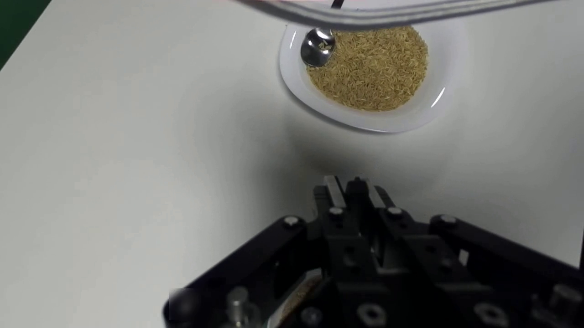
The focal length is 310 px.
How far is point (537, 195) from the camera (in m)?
0.348
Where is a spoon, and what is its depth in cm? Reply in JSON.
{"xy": [317, 48], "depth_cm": 39.1}
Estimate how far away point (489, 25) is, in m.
0.414
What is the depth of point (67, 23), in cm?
44.5
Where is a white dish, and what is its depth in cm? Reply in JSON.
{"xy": [443, 34], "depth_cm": 38.7}
